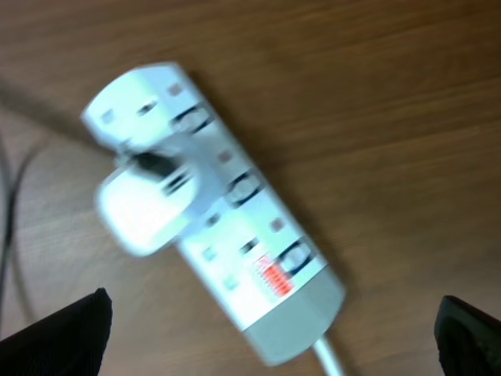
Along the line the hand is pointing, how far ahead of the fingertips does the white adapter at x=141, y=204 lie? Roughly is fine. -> 89 mm
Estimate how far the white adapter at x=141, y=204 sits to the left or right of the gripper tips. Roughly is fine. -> left by 71 mm
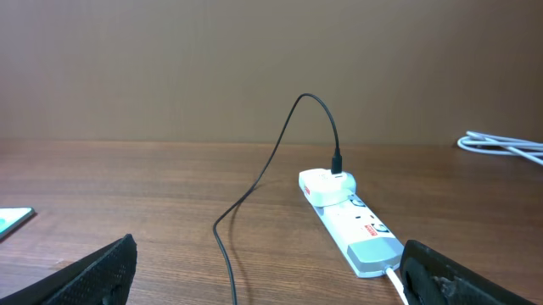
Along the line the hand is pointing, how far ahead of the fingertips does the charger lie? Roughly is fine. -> 242 mm
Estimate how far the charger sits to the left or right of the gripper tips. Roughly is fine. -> right by 77 mm
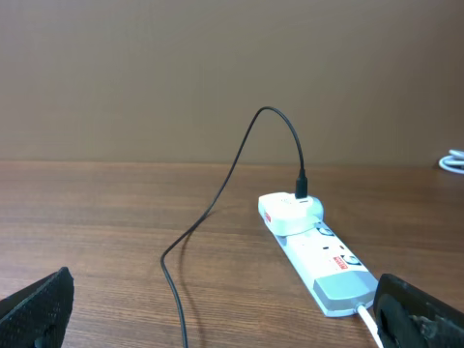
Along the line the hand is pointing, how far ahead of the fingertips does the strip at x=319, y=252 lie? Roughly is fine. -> 204 mm
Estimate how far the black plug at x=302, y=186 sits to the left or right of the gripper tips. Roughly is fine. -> right by 92 mm
